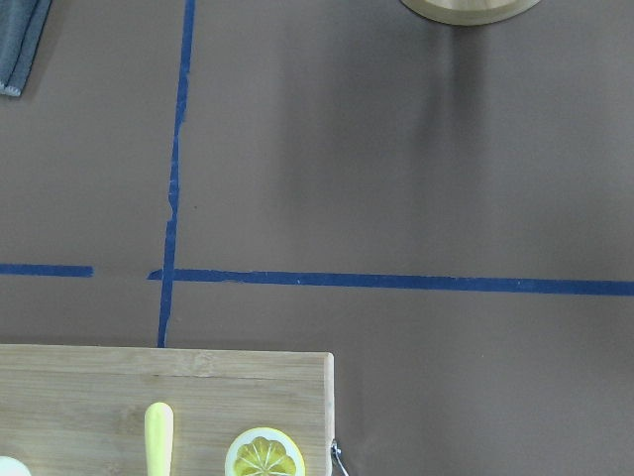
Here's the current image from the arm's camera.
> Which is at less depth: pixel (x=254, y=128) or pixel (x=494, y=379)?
Of pixel (x=254, y=128) and pixel (x=494, y=379), the lower depth value goes to pixel (x=494, y=379).
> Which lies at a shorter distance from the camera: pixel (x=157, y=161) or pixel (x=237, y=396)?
Looking at pixel (x=157, y=161) and pixel (x=237, y=396), the camera sits closer to pixel (x=237, y=396).
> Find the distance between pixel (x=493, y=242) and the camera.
Seen from the camera, pixel (x=493, y=242) lies at a depth of 0.335 m.
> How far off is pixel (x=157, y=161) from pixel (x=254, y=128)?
The actual distance between pixel (x=254, y=128) and pixel (x=157, y=161) is close to 0.092 m.
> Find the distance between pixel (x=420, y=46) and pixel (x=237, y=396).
The distance of pixel (x=420, y=46) from pixel (x=237, y=396) is about 0.307 m.
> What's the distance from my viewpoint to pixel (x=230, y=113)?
In this image, the depth of pixel (x=230, y=113) is roughly 0.391 m.
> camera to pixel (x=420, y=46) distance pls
Pixel (x=420, y=46) appears at a camera distance of 0.363 m.
